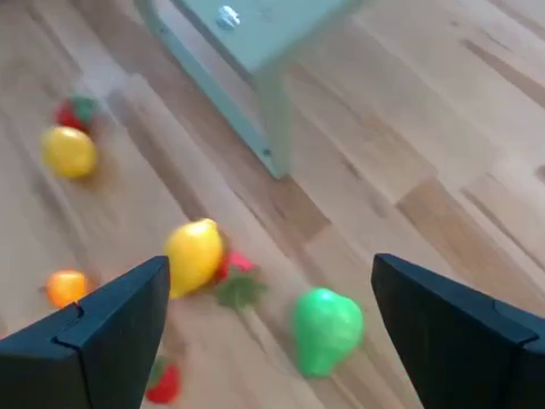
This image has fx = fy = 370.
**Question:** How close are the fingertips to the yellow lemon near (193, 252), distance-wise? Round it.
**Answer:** 6 inches

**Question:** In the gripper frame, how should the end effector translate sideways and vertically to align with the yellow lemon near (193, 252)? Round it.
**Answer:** left by 2 inches / down by 3 inches

